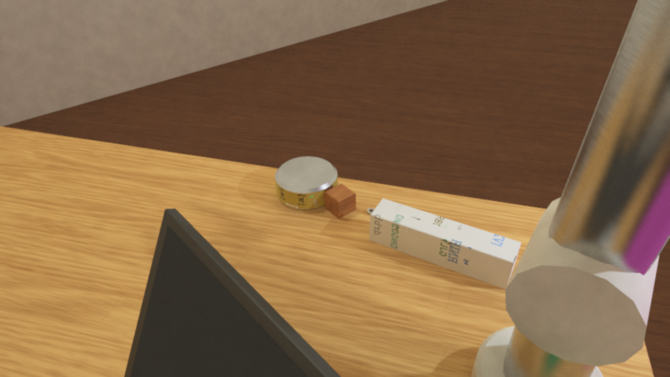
Prompt: distance camera the cube located at x=339, y=200
Answer in millimeters.
Response: It's about 612 mm away.

Prompt: For this image, determine the depth of the box located at x=444, y=242. Answer in millimeters.
Response: About 535 mm from the camera.

Prompt: Estimate the camera's range to the can located at x=305, y=182. Answer in millimeters.
Response: Roughly 635 mm from the viewpoint.

Prompt: Calculate the distance from the can located at x=305, y=182 to the cube located at x=339, y=200. Answer in millimeters.
Response: Looks like 56 mm.

Prompt: What's the z-distance of the point at x=592, y=267 from the camera? Answer in millimeters.
Response: About 283 mm.

Prompt: Report the point-to-point distance between the box located at x=444, y=242 and the point at x=327, y=175. Answer in millimeters.
Response: 189 mm or so.

Prompt: Find which of the point at x=342, y=214 and the point at x=523, y=319 lies farther from the camera.
Response: The point at x=342, y=214.

Prompt: What's the 3D distance the point at x=542, y=354 to the point at x=592, y=267? Answer in millimeters.
Response: My estimate is 102 mm.

